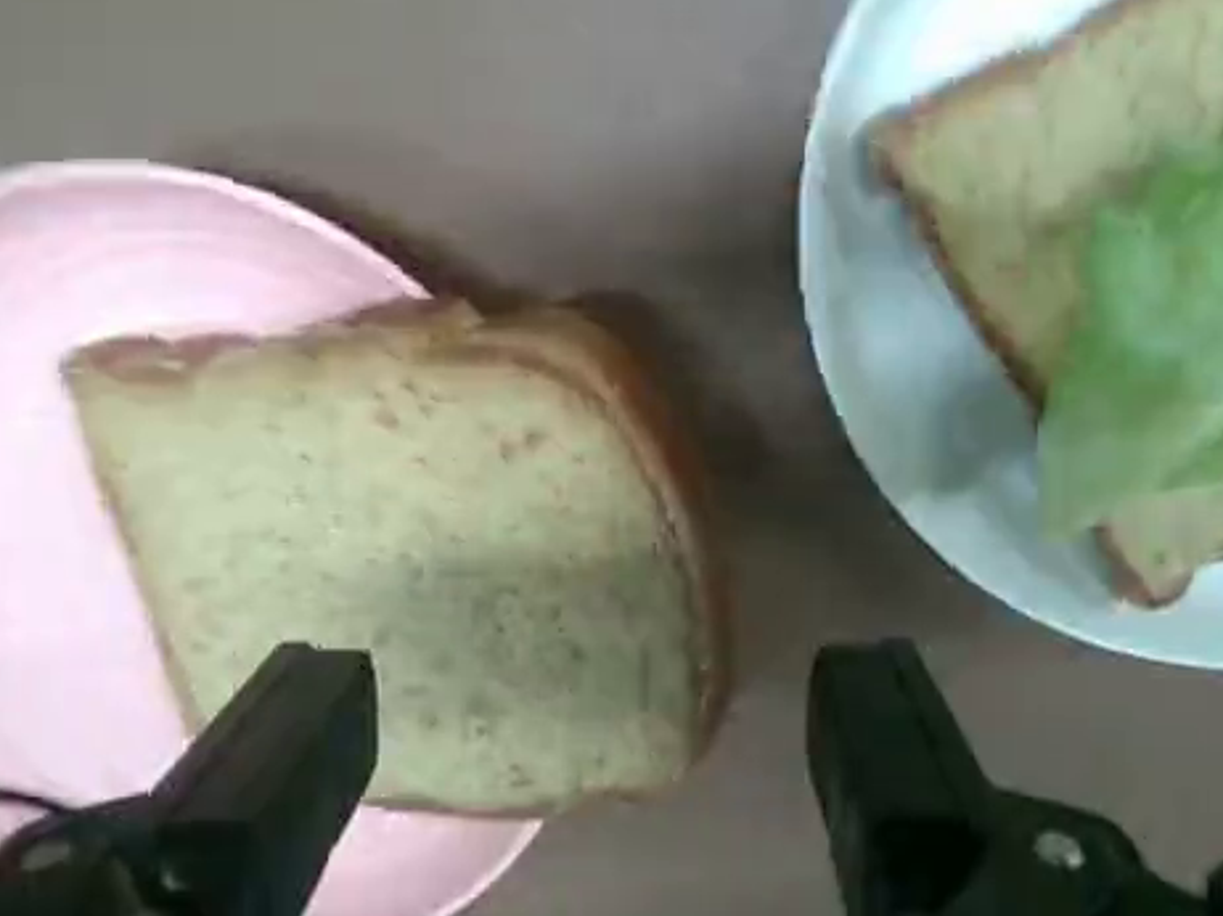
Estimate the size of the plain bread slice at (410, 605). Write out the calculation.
Actual span ≈ 10.7 cm
Edges: (369, 307), (439, 808)
Span in pixels = √((439 − 369)² + (808 − 307)²) = 506 px
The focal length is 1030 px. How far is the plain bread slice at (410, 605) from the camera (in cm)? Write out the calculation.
Depth = focal length × actual span ÷ span in pixels = 1030 × 10.7 ÷ 506 = 21.8 cm
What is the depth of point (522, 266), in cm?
23.2
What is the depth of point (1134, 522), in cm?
20.6
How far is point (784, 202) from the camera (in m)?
0.222
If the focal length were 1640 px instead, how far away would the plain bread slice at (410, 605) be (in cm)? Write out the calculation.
Depth = focal length × actual span ÷ span in pixels = 1640 × 10.7 ÷ 506 = 34.7 cm
